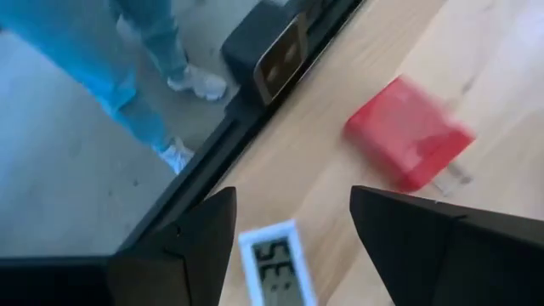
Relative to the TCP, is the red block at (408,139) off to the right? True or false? true
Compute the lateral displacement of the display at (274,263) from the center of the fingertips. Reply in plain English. The left/right displacement of the display at (274,263) relative to the tool tip is 0.9 centimetres left.
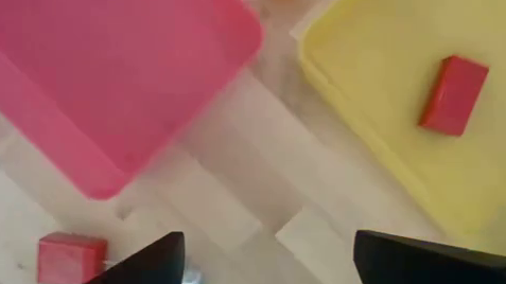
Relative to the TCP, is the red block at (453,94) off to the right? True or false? true
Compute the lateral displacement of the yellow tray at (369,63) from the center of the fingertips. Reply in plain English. The left/right displacement of the yellow tray at (369,63) relative to the tool tip is 10.2 centimetres right.
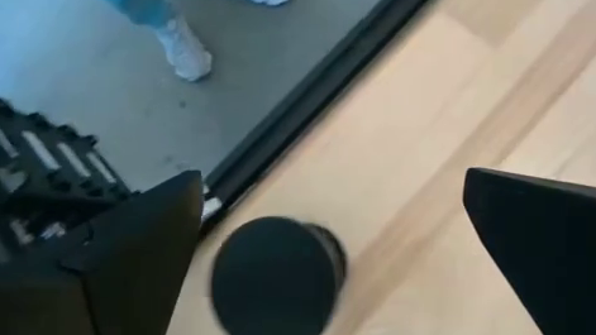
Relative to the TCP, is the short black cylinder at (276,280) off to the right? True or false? false
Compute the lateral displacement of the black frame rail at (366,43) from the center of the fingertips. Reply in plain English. The left/right displacement of the black frame rail at (366,43) relative to the tool tip is 3.1 centimetres right.
